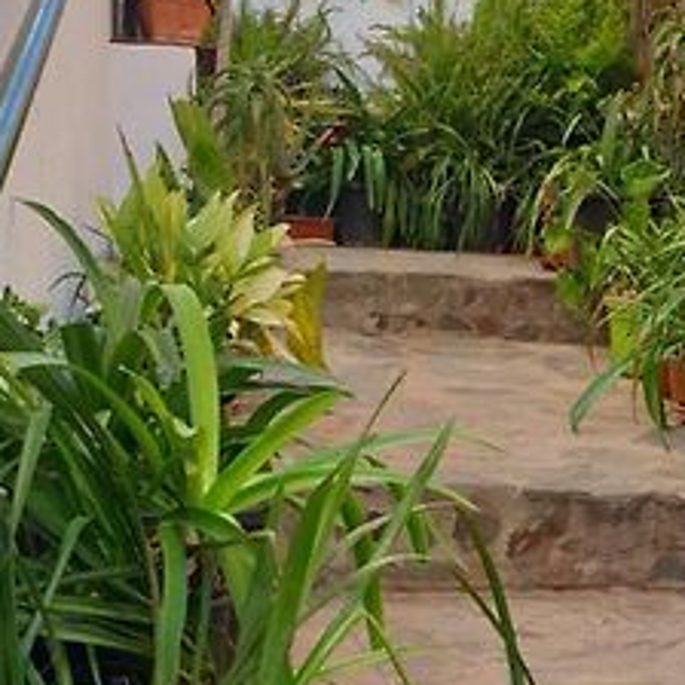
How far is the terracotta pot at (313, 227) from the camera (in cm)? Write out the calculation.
Opposite edges: (286, 227), (335, 229)
Physical size ≈ 16.2 cm
Apparent size = √((335 − 286)² + (229 − 227)²) = 49 px
Focal length ≈ 1310 px
Distance from the camera = focal length × physical size / apparent size = 1310 × 16.2 / 49 = 433.1 cm
